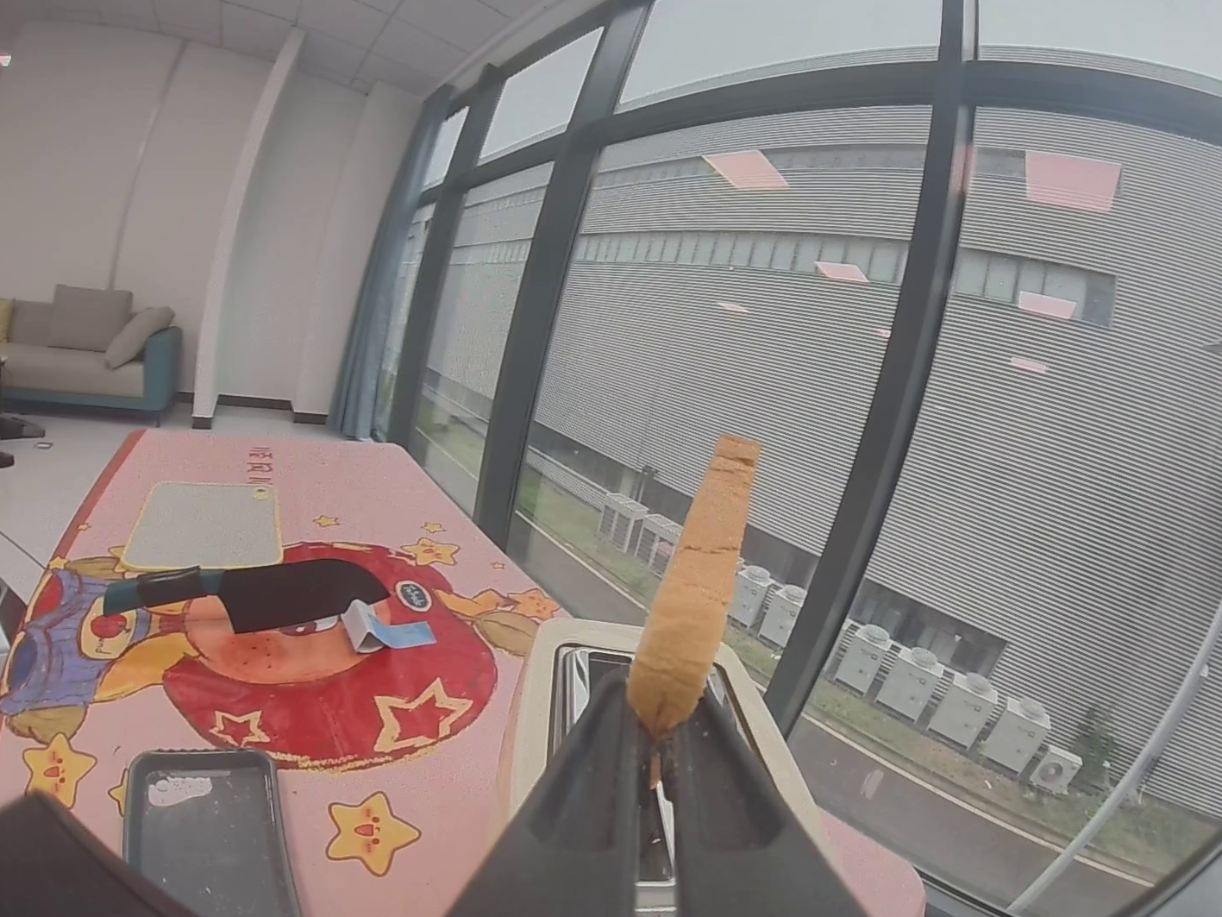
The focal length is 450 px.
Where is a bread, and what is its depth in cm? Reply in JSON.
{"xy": [696, 586], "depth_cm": 8.0}
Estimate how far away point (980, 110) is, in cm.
78.4
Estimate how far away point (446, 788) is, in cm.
25.6
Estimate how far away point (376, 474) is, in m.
0.787
